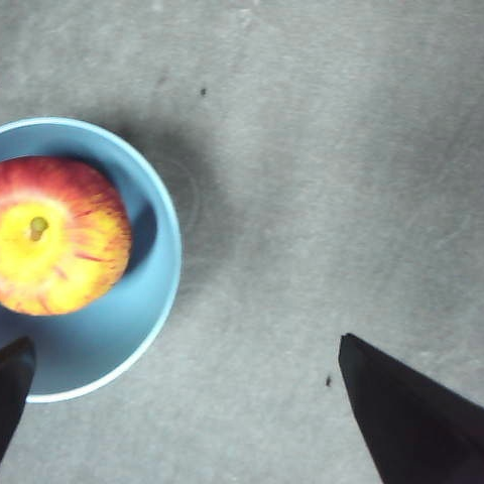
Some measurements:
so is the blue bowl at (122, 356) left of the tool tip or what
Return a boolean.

True

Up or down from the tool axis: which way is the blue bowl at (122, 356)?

Down

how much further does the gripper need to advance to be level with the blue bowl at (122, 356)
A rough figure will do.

6 cm

